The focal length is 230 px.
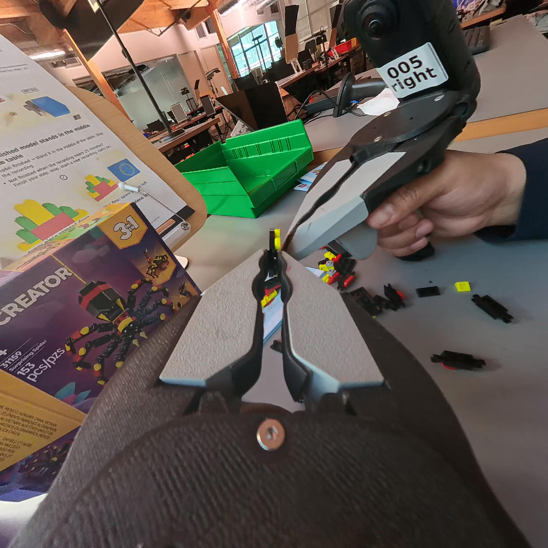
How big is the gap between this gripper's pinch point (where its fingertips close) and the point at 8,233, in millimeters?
270

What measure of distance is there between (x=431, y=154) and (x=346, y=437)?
0.507ft

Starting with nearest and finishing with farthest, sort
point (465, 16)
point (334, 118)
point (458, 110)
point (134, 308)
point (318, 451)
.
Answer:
1. point (318, 451)
2. point (458, 110)
3. point (134, 308)
4. point (334, 118)
5. point (465, 16)

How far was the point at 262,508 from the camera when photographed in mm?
40

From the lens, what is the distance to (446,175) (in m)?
0.162

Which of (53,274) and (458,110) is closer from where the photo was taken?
(458,110)

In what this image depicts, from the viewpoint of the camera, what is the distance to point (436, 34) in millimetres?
135

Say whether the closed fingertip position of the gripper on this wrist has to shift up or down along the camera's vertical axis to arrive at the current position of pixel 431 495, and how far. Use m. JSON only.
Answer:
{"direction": "down", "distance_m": 0.055}

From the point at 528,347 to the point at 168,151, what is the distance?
2172 mm

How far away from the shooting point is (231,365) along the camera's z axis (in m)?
0.068

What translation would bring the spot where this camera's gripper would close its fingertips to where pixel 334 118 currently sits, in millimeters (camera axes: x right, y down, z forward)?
(184, -458, 549)

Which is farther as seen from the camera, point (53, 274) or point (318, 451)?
point (53, 274)

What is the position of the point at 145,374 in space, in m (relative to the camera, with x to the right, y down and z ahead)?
(-0.037, 0.029, 0.066)

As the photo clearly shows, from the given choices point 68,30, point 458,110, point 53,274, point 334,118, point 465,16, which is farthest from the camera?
point 68,30

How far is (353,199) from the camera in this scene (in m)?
0.142

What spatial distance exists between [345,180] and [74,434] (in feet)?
0.967

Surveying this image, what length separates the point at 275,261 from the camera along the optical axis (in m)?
0.135

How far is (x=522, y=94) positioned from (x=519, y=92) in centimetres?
1.5

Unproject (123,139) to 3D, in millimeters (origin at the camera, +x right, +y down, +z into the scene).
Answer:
(-208, -186, 318)

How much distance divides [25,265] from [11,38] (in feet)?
25.231

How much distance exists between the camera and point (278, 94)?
0.889 m

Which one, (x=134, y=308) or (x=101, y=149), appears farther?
(x=101, y=149)

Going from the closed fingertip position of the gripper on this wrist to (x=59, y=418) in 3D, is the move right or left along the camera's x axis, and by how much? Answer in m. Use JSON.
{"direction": "left", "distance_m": 0.166}

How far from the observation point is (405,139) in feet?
0.497

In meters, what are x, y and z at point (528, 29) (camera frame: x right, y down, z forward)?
(0.776, -0.746, 0.702)

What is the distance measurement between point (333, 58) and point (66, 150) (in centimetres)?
485.2

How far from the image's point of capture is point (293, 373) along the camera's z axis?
0.239 feet
